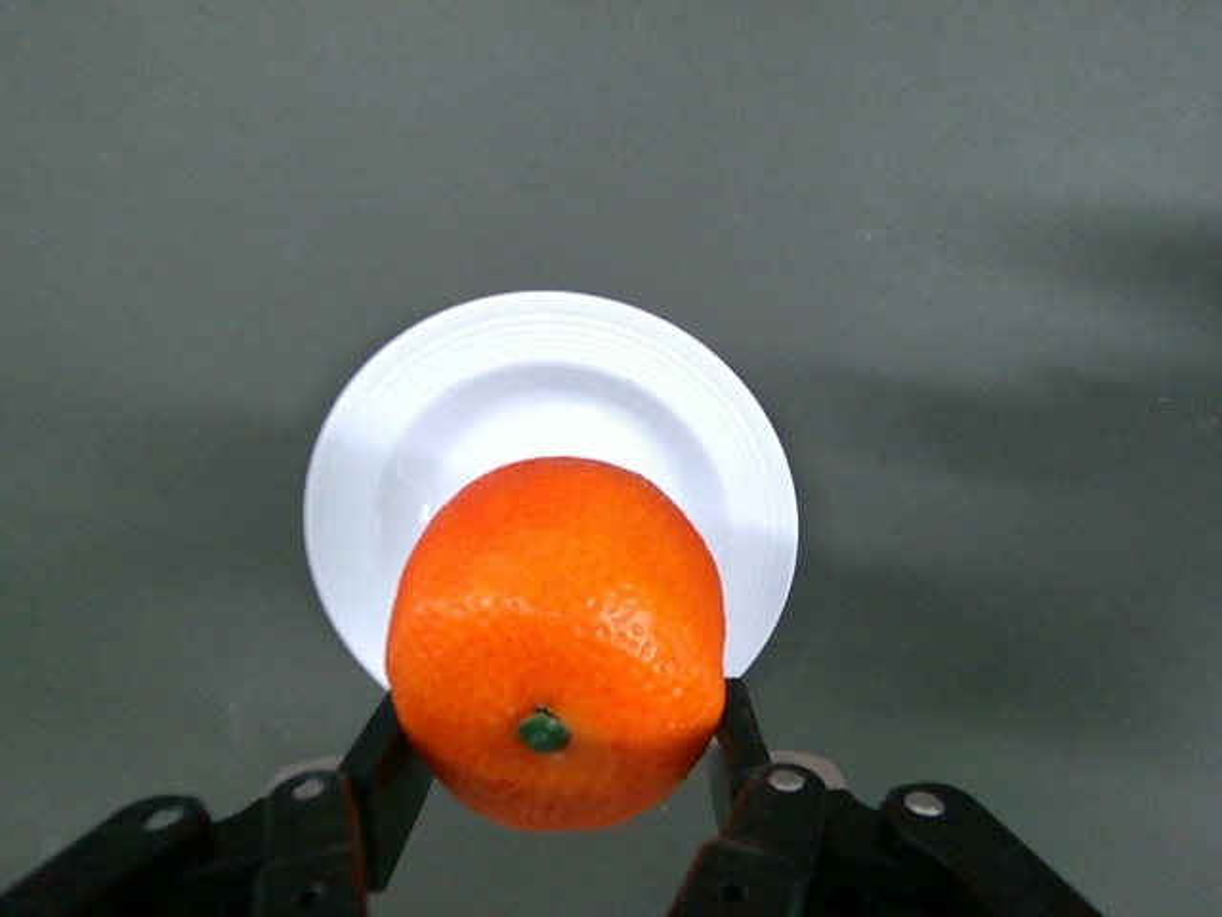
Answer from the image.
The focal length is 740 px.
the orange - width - 60 millimeters.
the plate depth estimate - 328 millimeters.
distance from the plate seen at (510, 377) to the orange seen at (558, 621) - 220 millimeters.
